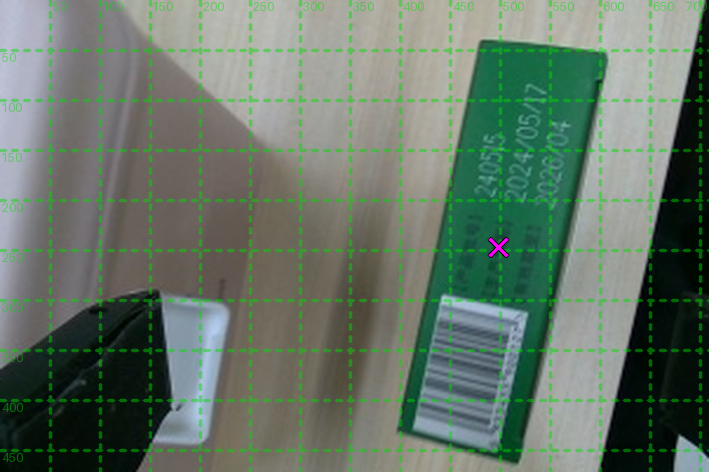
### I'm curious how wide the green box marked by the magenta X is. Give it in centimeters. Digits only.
3

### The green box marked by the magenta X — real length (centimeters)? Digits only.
9

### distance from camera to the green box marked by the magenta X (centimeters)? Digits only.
11

